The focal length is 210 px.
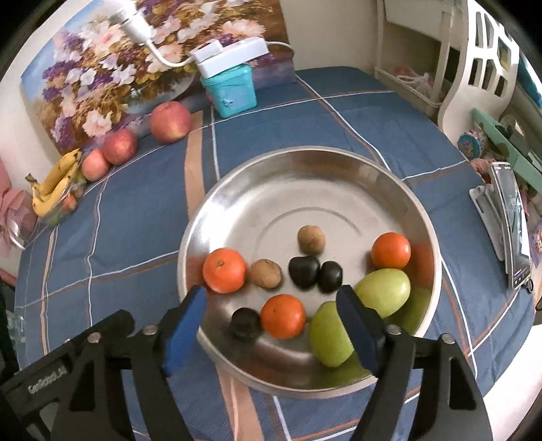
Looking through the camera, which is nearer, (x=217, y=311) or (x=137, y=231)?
(x=217, y=311)

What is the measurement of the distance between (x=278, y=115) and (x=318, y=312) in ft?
1.003

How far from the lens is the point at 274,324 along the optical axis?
151 millimetres

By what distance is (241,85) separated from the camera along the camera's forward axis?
0.291 meters

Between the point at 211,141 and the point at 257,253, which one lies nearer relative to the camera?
the point at 257,253

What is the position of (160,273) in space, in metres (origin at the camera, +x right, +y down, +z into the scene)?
(-0.129, 0.047, 0.216)

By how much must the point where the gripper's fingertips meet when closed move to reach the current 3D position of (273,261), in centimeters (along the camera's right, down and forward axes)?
(0.2, -1.0, 6.1)

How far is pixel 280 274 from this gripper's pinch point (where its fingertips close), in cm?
5.6

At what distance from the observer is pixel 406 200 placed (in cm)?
17.7

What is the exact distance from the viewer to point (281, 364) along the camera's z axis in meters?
0.151

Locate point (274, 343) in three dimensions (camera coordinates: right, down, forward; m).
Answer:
(0.003, 0.098, 0.166)

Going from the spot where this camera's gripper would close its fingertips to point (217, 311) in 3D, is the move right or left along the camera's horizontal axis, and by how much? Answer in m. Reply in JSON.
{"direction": "left", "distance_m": 0.050}

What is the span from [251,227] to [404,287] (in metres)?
0.161

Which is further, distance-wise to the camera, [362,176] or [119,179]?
[119,179]

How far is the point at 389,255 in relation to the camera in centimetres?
15.7

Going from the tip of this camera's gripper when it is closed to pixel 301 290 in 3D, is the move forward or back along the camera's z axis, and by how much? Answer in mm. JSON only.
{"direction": "forward", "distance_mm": 58}

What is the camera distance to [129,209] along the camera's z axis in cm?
27.1

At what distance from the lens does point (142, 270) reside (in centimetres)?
22.1

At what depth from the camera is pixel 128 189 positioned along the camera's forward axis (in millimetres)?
293

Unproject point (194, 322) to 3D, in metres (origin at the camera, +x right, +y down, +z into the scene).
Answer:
(-0.036, 0.042, 0.088)

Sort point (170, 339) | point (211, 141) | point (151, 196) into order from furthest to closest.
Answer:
point (211, 141)
point (151, 196)
point (170, 339)

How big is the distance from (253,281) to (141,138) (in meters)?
0.428

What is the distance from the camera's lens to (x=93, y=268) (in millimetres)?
235

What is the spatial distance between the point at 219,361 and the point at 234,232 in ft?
0.431

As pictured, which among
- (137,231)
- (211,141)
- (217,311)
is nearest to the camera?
(217,311)

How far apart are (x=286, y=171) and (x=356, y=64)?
1.615 feet

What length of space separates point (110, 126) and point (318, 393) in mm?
575
